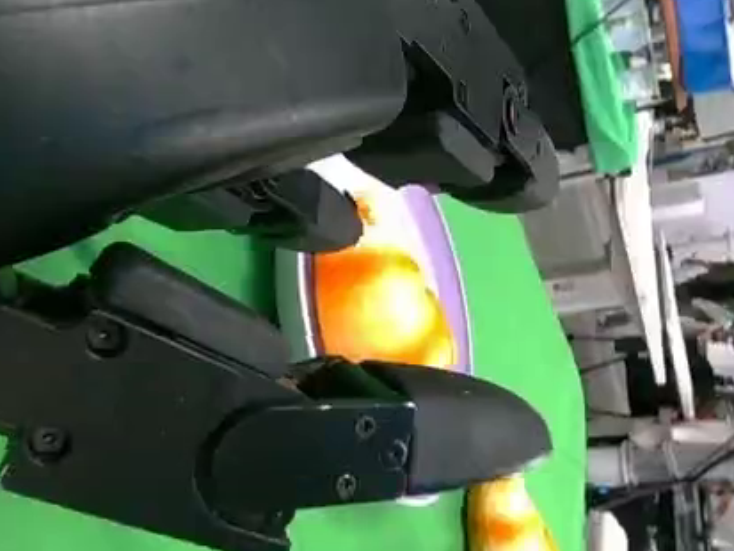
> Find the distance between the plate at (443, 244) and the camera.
about 43.4cm
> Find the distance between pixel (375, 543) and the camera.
about 33.7cm
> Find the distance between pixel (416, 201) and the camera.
about 42.1cm
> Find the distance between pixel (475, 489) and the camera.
about 44.8cm
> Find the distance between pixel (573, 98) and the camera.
about 106.4cm
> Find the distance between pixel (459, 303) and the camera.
about 43.9cm
